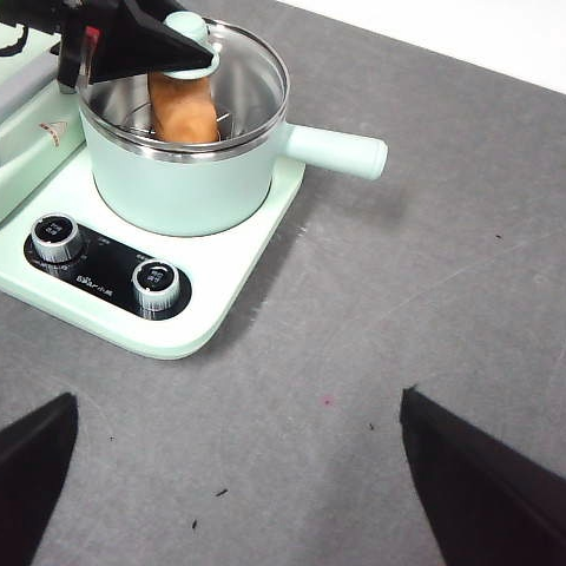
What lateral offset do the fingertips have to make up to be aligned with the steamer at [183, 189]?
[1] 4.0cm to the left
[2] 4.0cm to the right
[1]
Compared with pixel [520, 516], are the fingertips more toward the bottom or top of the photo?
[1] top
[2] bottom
[1]
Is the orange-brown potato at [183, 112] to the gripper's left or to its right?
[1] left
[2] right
[1]
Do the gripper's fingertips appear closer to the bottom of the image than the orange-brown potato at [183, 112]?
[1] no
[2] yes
[2]
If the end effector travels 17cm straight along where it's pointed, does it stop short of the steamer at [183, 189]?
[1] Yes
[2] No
[1]
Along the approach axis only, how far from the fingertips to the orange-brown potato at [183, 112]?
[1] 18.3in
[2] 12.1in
[2]
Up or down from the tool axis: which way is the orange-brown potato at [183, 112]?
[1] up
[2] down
[1]
